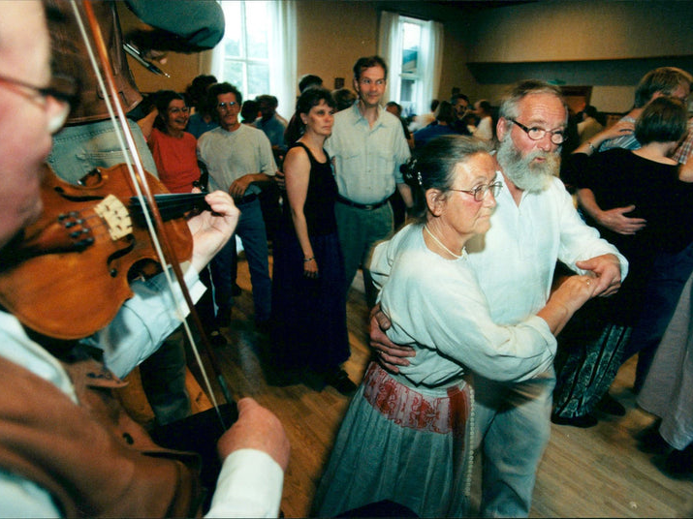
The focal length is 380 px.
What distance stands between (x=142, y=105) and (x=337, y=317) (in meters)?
2.15

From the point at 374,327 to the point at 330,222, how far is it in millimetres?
1190

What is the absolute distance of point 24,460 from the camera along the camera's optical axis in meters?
0.50

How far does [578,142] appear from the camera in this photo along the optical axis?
16.0 feet

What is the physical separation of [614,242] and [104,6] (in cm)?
242

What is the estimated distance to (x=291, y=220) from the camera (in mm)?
2382

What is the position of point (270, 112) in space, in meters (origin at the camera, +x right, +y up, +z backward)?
(-0.95, 1.86, -4.82)

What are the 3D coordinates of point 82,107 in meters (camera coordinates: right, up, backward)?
(-0.89, 0.51, -1.31)

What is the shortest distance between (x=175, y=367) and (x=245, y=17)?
306 inches

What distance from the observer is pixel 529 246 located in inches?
59.9

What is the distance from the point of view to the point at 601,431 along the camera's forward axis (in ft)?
7.20

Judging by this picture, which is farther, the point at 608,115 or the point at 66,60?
the point at 608,115

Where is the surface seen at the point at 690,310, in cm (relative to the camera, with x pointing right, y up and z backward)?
(184, -27, -199)

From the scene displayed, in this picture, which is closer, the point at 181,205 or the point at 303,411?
the point at 181,205

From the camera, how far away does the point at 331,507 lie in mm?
1392

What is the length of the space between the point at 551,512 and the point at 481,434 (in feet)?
1.18

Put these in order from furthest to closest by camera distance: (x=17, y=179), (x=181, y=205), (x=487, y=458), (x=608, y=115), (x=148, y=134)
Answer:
(x=608, y=115)
(x=148, y=134)
(x=487, y=458)
(x=181, y=205)
(x=17, y=179)

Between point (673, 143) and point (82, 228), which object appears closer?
point (82, 228)

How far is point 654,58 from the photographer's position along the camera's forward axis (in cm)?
750

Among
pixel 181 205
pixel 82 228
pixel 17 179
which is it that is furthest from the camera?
pixel 181 205

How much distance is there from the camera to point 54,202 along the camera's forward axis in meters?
0.82

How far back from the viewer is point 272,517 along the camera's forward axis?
686mm

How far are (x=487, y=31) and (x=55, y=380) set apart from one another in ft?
40.2
